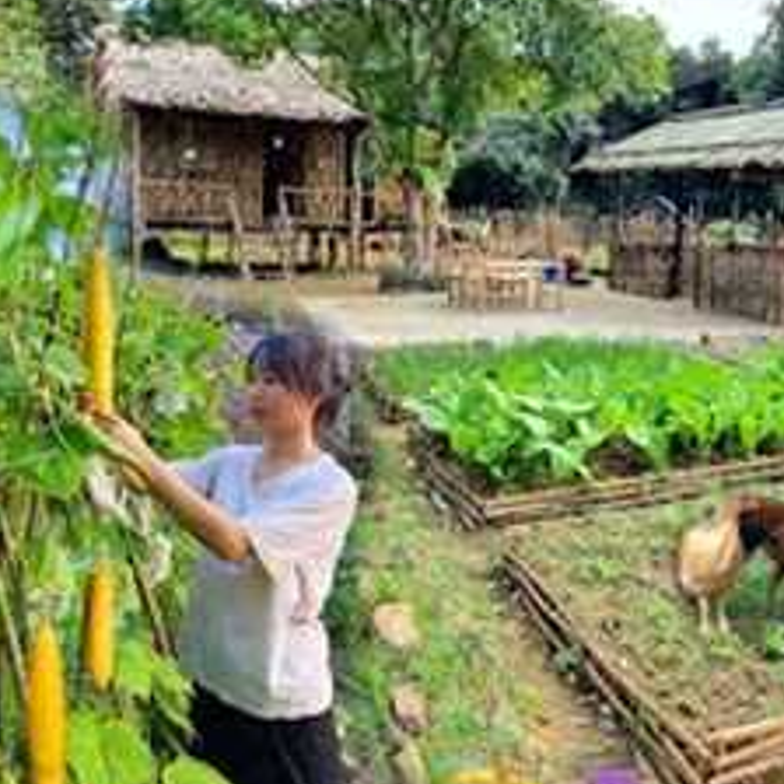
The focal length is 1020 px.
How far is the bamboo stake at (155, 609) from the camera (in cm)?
104.7
